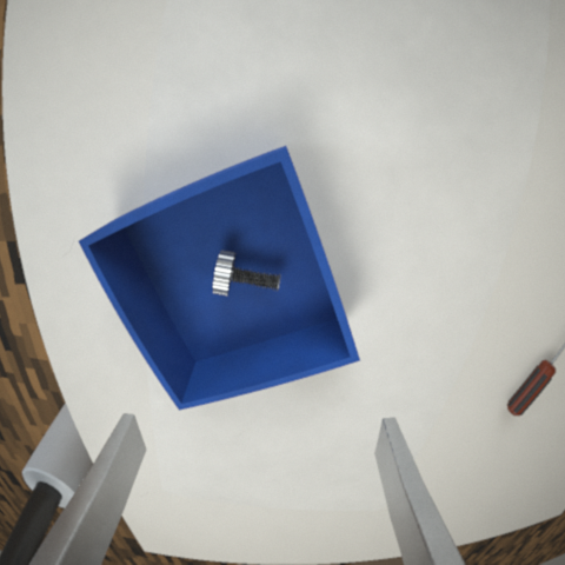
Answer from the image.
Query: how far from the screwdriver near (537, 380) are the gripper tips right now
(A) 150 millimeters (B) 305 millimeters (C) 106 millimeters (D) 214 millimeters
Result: (B)
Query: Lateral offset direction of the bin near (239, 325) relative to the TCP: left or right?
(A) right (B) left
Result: (B)
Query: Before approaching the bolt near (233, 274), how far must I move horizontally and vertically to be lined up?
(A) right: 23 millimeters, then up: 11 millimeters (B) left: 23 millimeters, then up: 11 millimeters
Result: (B)
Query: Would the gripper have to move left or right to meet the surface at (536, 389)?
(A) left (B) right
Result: (B)
